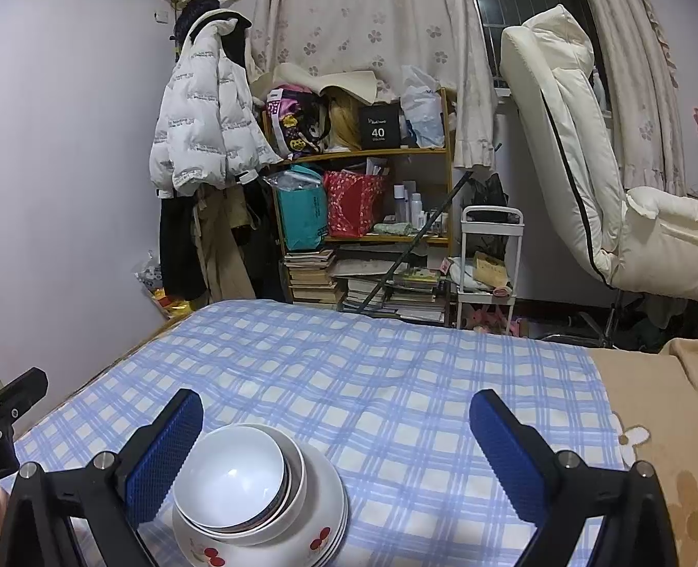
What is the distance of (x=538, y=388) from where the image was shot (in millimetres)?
388

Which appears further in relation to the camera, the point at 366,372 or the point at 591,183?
the point at 591,183

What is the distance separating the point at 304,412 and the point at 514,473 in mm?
371

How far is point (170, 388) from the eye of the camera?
44.9 centimetres

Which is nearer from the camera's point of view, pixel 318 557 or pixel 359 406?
pixel 318 557

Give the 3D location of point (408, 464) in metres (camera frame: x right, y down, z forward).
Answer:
(0.070, 0.206, 0.316)

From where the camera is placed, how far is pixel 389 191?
125.7cm

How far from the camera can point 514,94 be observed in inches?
32.53

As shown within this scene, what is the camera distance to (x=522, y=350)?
48.8cm

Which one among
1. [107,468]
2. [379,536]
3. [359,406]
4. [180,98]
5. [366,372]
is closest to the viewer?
[107,468]

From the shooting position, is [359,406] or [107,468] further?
[359,406]

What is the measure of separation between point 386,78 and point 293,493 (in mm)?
1395

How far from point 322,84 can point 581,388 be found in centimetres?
118.9

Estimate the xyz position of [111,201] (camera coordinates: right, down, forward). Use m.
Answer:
(-1.002, -0.363, 1.040)

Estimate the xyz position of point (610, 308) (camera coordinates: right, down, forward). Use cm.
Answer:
(127.8, 10.0, 115.9)

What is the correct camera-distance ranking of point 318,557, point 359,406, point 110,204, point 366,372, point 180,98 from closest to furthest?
point 318,557
point 359,406
point 366,372
point 180,98
point 110,204

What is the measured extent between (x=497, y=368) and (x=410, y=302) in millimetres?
815

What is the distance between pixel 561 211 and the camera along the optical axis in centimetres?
71.3

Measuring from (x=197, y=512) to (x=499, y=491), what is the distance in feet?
0.984

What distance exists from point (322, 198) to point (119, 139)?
0.969 meters

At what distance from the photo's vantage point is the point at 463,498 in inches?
10.34

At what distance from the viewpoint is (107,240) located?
3.428 feet

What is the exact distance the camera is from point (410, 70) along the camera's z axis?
0.886m
